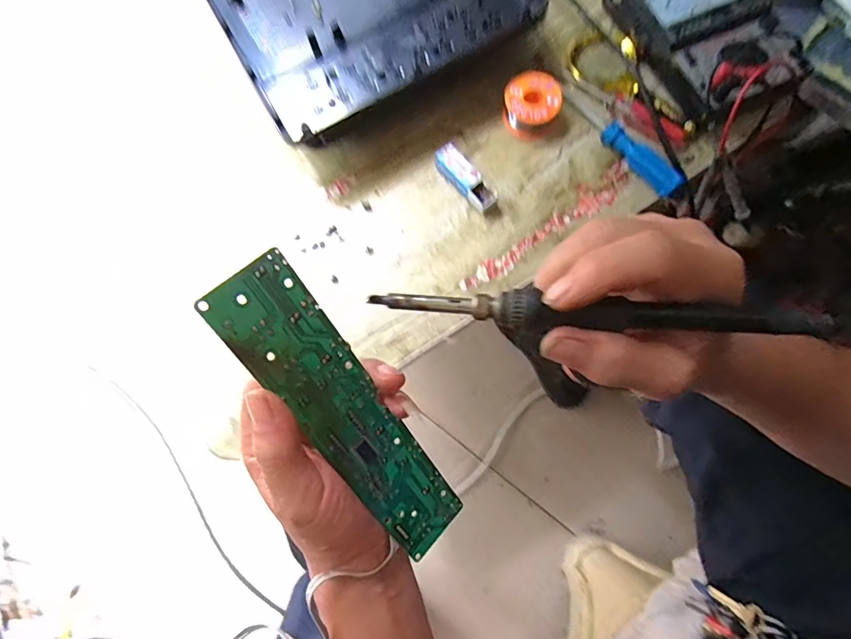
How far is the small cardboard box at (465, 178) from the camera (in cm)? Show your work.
Opposite edges: (438, 149), (494, 208)
True span parallel to the image plane ≈ 7.9 cm
Span in pixels = √((494 - 438)² + (208 - 149)²) = 81 px
Focal length ≈ 470 px
Depth = focal length × true span / span in pixels = 470 × 7.9 / 81 = 45.8 cm
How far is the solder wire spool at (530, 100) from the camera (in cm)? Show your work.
Opposite edges: (530, 69), (530, 140)
True span parallel to the image plane ≈ 7.0 cm
Span in pixels = 140 - 69 = 71 px
Depth = focal length × true span / span in pixels = 470 × 7.0 / 71 = 46.3 cm
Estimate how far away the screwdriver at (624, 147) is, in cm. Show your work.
Opposite edges: (563, 86), (679, 192)
True span parallel to the image plane ≈ 15.4 cm
Span in pixels = √((679 - 563)² + (192 - 86)²) = 157 px
Depth = focal length × true span / span in pixels = 470 × 15.4 / 157 = 46.1 cm
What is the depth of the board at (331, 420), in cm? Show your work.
Opposite edges: (230, 276), (447, 527)
True span parallel to the image plane ≈ 18.3 cm
Span in pixels = √((447 - 230)² + (527 - 276)²) = 332 px
Depth = focal length × true span / span in pixels = 470 × 18.3 / 332 = 25.9 cm
